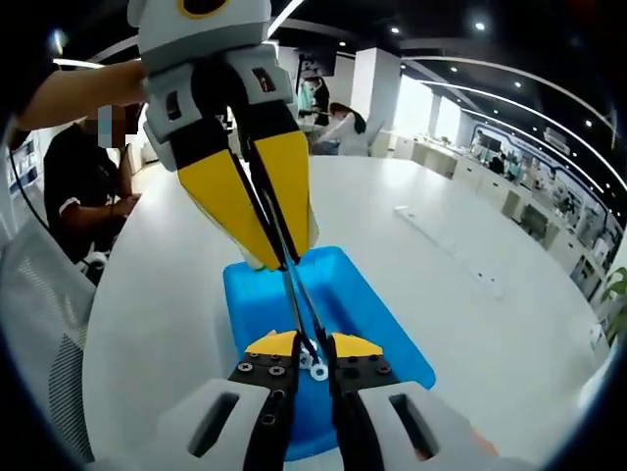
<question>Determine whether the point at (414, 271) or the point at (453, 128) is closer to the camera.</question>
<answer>point at (414, 271)</answer>
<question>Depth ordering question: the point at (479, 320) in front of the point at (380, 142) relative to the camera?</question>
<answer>Yes.</answer>
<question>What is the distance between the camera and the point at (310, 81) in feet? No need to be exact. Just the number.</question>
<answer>5</answer>
